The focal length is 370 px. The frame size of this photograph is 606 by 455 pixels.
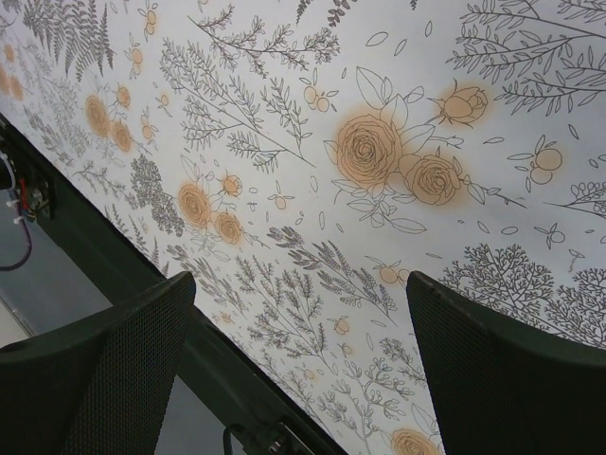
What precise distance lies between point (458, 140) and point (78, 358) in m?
0.18

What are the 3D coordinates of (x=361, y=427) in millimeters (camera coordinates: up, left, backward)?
(-157, -46, -296)

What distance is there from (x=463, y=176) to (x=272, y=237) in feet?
0.47

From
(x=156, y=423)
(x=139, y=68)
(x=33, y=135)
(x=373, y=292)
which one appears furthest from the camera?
(x=33, y=135)

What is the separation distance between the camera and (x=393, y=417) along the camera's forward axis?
10.72 inches

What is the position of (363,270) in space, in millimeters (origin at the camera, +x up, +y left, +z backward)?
(-25, -39, -243)

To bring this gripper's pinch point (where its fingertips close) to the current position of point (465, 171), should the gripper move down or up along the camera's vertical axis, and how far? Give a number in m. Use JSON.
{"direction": "up", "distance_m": 0.049}

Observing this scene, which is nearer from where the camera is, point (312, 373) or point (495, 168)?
point (495, 168)

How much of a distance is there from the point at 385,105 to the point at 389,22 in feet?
0.13

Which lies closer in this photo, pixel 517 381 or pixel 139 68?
pixel 517 381

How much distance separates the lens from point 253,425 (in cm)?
39.5

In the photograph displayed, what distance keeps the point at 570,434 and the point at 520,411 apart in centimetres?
1.1

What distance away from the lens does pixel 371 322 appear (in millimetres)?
253

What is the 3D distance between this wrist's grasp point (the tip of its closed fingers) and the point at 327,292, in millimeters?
122

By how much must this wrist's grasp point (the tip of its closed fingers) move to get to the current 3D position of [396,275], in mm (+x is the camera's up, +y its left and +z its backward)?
(-8, -59, -80)

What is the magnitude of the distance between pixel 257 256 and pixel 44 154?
349 millimetres

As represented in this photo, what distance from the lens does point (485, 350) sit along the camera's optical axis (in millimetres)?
86

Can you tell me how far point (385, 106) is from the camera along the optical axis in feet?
0.65

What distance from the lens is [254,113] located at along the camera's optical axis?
24.9cm

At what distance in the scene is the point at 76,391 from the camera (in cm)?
7.3

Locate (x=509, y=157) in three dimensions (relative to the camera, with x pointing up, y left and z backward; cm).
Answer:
(3.4, -9.6, -17.2)

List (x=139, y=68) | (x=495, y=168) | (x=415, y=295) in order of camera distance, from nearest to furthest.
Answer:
1. (x=415, y=295)
2. (x=495, y=168)
3. (x=139, y=68)

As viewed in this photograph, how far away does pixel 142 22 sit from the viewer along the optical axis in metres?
0.28

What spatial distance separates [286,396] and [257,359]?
4.4cm

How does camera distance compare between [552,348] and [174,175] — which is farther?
[174,175]

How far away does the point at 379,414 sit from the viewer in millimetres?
280

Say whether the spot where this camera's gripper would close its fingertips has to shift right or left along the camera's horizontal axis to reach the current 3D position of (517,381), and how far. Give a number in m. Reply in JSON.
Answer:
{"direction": "right", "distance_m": 0.044}
